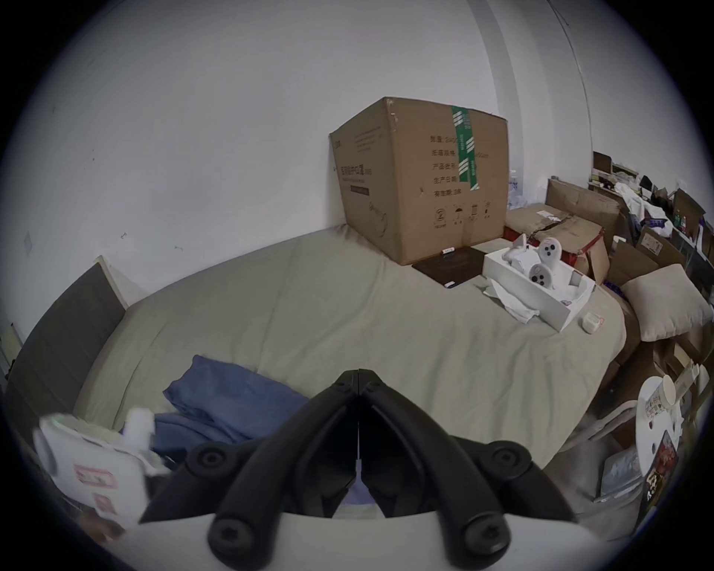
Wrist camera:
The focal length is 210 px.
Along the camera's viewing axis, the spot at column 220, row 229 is 35.5 in out.
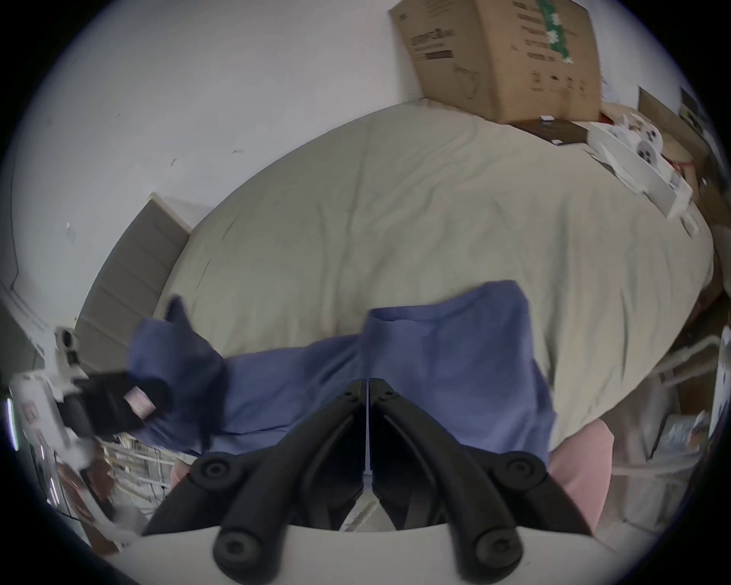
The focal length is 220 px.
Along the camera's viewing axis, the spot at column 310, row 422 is 2.6 in out.
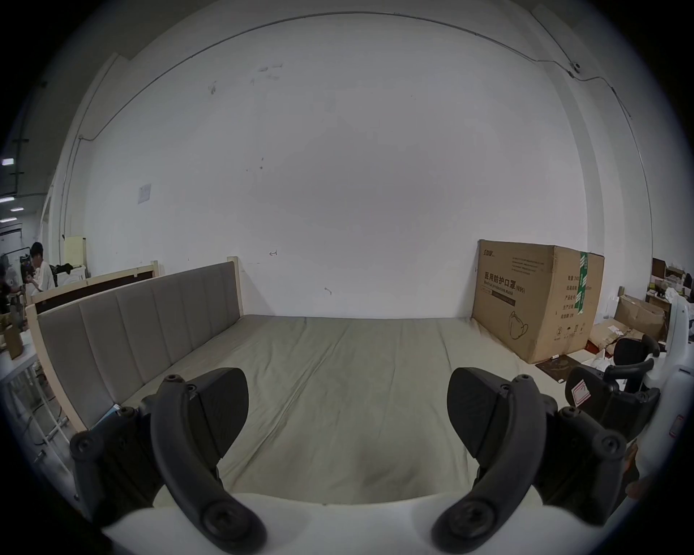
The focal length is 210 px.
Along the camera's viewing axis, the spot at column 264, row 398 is 20.4 in out.
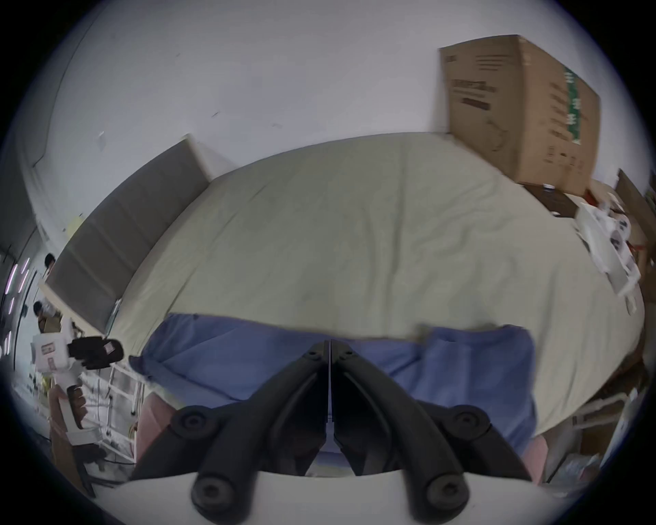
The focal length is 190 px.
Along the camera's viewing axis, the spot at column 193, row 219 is 26.9 in out.
